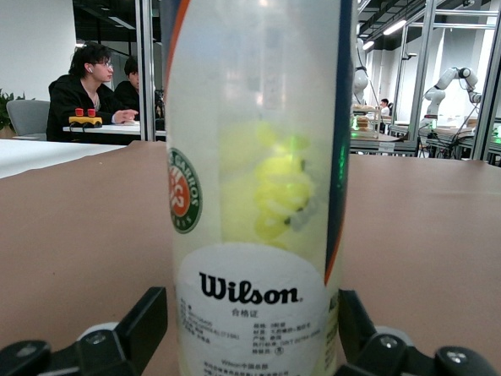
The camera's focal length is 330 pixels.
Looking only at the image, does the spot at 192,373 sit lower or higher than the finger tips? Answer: lower
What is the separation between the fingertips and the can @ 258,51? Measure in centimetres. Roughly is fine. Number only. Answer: 12
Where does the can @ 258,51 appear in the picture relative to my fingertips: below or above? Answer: above
